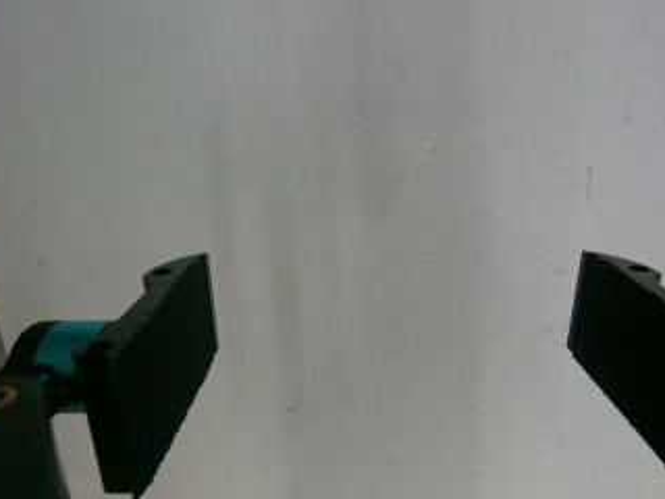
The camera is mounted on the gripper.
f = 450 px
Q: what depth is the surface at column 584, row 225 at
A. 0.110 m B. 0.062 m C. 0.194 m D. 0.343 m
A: C.
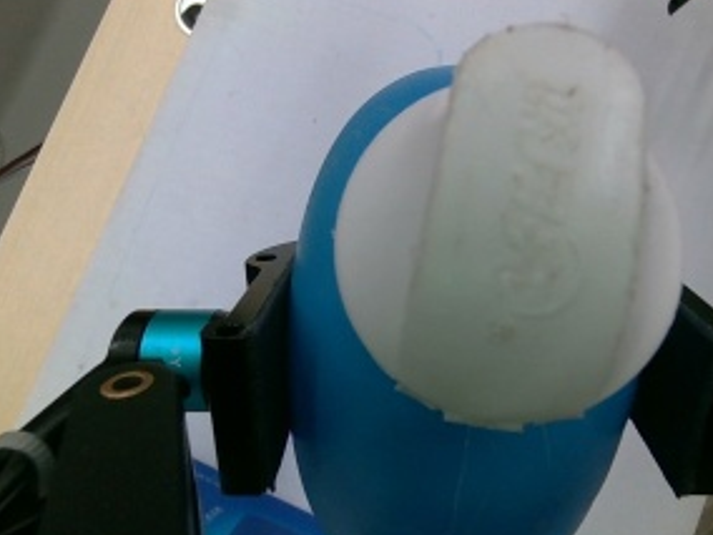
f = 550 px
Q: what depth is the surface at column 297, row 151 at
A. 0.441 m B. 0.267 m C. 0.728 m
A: A.
